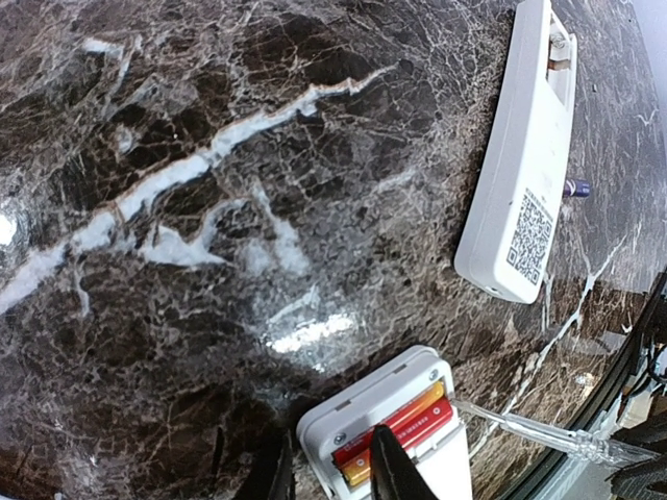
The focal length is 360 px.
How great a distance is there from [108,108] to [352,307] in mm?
86

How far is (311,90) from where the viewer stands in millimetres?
93

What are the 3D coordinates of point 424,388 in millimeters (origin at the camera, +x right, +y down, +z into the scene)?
(32, 43, 105)

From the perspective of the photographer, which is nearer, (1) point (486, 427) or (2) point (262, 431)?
(2) point (262, 431)

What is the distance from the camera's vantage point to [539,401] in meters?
0.175

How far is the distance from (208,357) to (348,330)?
0.137ft

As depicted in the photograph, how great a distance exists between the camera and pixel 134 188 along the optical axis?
75 mm

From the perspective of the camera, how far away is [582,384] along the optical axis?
212 mm

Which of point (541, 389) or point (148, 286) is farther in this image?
point (541, 389)

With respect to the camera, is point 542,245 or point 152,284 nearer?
point 152,284

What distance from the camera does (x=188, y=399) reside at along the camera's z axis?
0.084m

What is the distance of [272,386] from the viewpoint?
0.095m

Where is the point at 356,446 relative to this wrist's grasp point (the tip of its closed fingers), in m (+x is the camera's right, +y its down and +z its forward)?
(0.007, 0.003, 0.001)

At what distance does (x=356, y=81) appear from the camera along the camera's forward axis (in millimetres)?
99

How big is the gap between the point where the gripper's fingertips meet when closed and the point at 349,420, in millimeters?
8

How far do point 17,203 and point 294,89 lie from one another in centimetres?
7.7

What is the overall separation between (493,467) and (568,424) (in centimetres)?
10.9

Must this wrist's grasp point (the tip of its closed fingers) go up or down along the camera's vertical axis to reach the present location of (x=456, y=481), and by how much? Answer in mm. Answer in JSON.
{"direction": "down", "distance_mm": 37}

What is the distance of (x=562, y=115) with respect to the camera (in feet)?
0.401

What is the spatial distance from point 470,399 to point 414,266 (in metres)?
0.073

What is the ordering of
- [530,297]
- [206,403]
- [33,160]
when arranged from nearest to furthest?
[33,160]
[206,403]
[530,297]

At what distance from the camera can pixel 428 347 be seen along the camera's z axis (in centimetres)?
11.5

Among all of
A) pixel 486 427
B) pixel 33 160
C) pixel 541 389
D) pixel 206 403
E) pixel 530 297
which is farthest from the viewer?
pixel 541 389

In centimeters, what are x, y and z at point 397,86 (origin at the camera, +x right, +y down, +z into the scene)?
(2.4, -5.3, 10.6)

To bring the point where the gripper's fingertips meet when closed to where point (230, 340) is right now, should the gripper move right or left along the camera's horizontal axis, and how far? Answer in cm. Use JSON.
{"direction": "left", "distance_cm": 2.7}

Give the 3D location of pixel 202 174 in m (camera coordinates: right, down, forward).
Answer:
(-0.029, -0.019, 0.082)

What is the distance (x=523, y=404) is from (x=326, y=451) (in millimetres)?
136
